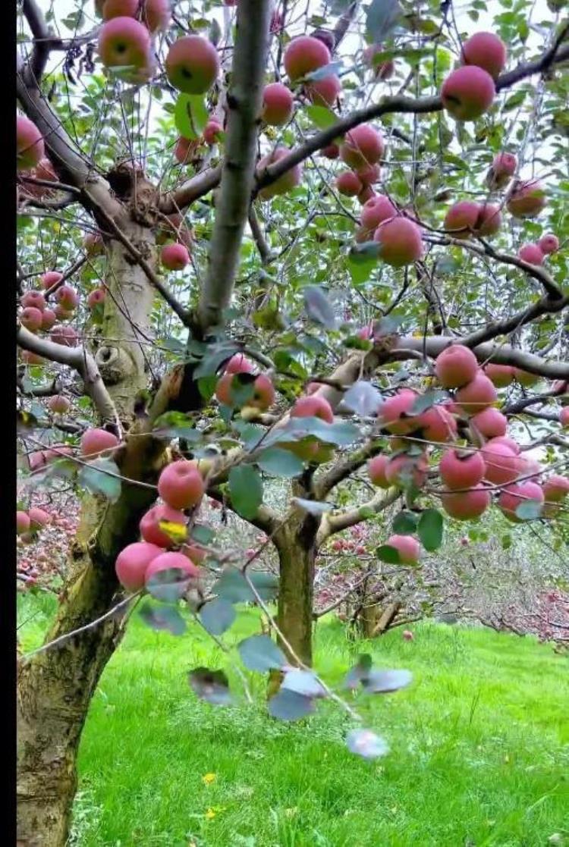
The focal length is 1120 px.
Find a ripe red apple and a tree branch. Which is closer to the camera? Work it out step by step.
Ripe red apple: at (193, 64), depth ~ 163.5 cm
Tree branch: at (77, 364), depth ~ 208.3 cm
Comparison: 163.5 < 208.3
Closer to the camera: ripe red apple
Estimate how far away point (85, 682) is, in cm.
234.6
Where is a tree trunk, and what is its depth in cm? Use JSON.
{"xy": [297, 583], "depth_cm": 441.9}
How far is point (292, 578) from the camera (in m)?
4.407
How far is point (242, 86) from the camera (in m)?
1.595
